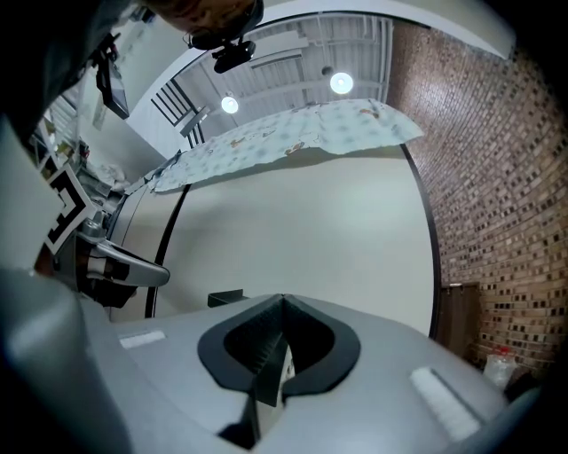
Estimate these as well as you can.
[request] Can you measure the surface at <271, 282> to the surface at <350, 198>?
(1) 67 millimetres
(2) 128 millimetres
(3) 244 millimetres
[reply] (3)
[request] Work out how far the surface at <304, 205> is from the camera's viewpoint.
(1) 302 millimetres
(2) 74 millimetres
(3) 149 millimetres
[reply] (1)
[request] Measure how far the surface at <388, 185> and the surface at <197, 133> are from each other.
(1) 1688 millimetres
(2) 3295 millimetres
[reply] (2)
[request] Okay, the surface at <197, 133> versus the surface at <334, 133>: which one's closer to the camera?
(1) the surface at <197, 133>
(2) the surface at <334, 133>
[reply] (2)
[request] Give me the range from the camera to the surface at <350, 198>.
(1) 126 millimetres
(2) 58 millimetres
(3) 270 millimetres
[reply] (3)
